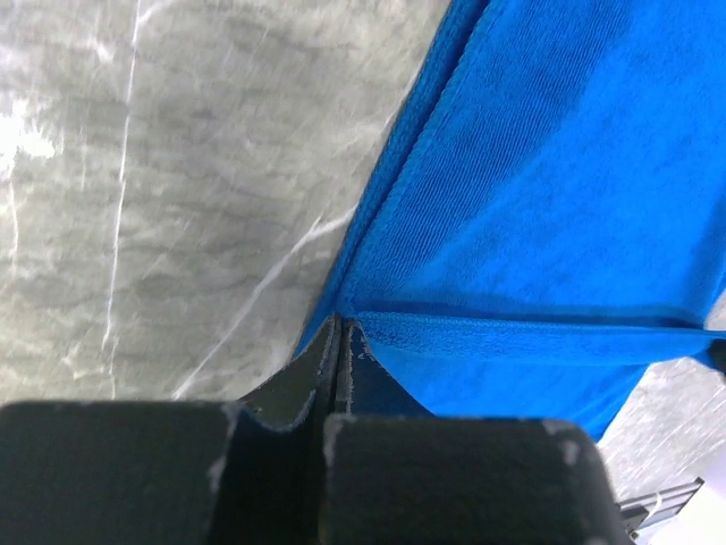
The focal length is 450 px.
which one is more distant point column 653, row 97 or point column 167, row 256
Farther: point column 653, row 97
What is the distance between the camera and point column 305, row 252, in inches?
6.0 inches, roughly.
Depth check: which is nearer the camera, point column 553, row 237 or point column 550, row 368?
That would be point column 553, row 237.
